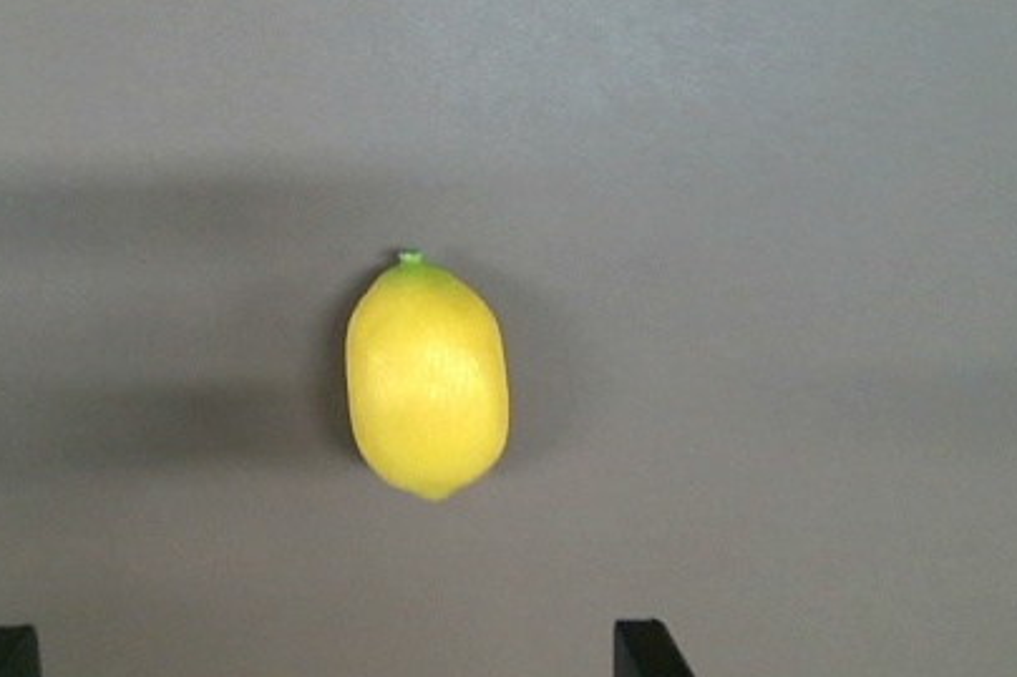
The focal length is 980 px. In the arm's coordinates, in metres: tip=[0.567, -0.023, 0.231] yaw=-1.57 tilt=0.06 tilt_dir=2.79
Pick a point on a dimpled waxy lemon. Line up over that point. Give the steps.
Dimpled waxy lemon: at (429, 401)
Spot straight below the gripper: (368, 360)
Offset right in the picture ≈ 0.021 m
Offset up in the picture ≈ -0.013 m
Picture right, in the arm's axes = (cos(yaw), sin(yaw)) = (cos(-1.57), sin(-1.57)) = (0.001, -1.000)
Picture up, in the arm's axes = (-sin(yaw), cos(yaw)) = (1.000, 0.001)
Move = offset right × picture right + offset up × picture up = 0.021 × (0.001, -1.000) + (-0.013) × (1.000, 0.001) = (-0.013, -0.021) m
Goal = tip + move = (0.567, -0.023) + (-0.013, -0.021) = (0.554, -0.044) m
Distance to move = √((-0.013)² + (-0.021)²) = 0.025 m
Already lined up (within 0.02 m)? 0.025 ≥ 0.02, so no
